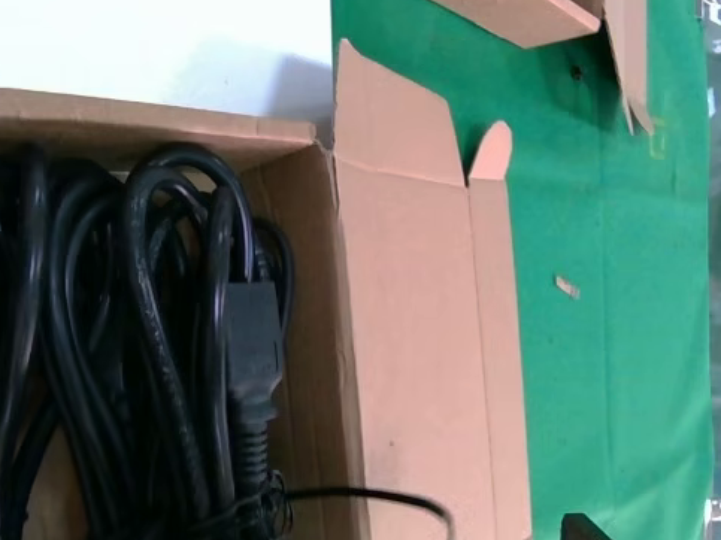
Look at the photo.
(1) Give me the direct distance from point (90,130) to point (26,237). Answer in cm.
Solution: about 3.0 cm
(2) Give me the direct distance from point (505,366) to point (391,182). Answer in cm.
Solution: about 16.9 cm
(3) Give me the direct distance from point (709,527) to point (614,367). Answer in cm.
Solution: about 31.9 cm
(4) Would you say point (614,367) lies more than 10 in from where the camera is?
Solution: yes
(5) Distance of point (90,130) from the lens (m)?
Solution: about 0.140 m
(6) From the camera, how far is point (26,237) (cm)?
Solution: about 13.1 cm
